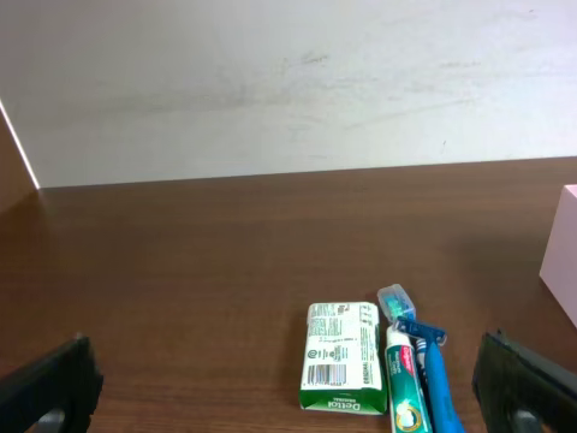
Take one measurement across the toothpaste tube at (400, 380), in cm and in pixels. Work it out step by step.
Physical span ~ 2.0 cm
Edges: (389, 382), (419, 378)
Span in pixels = sqrt((419 - 389)**2 + (382 - 378)**2) = 30 px
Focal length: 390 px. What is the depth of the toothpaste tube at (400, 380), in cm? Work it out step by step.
Depth = focal length * physical span / span in pixels = 390 * 2.0 / 30 = 26.0 cm
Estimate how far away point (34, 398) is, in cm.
7.2
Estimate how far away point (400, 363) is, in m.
0.27
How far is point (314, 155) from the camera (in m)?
0.61
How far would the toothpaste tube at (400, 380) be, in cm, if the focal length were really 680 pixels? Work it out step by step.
Depth = focal length * physical span / span in pixels = 680 * 2.0 / 30 = 45.3 cm
